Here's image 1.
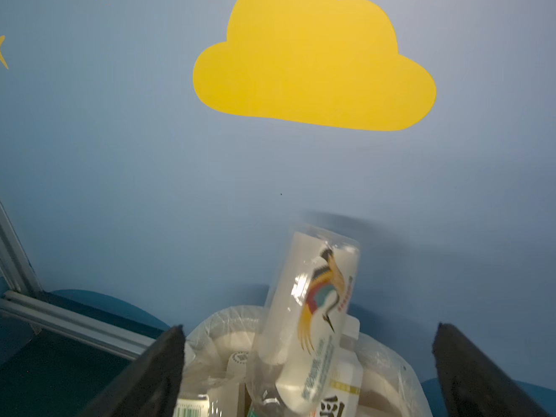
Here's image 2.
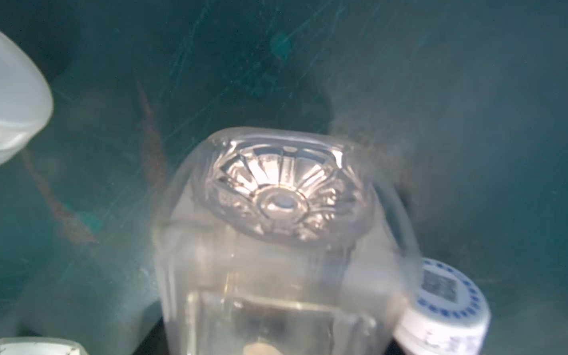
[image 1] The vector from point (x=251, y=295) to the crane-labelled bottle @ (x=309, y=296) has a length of 0.230 m.
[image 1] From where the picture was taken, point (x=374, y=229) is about 0.318 m away.
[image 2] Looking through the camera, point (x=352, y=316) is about 0.075 m away.
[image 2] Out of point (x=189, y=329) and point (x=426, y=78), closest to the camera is point (x=189, y=329).
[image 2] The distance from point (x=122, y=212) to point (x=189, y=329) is 0.066 m.
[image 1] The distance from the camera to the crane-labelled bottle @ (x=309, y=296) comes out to 0.238 m.
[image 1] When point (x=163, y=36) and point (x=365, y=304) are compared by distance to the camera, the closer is point (x=163, y=36).
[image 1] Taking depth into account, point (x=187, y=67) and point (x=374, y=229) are 0.265 m apart.
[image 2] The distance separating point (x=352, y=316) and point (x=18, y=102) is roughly 0.107 m.
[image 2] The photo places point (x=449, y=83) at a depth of 0.103 m.
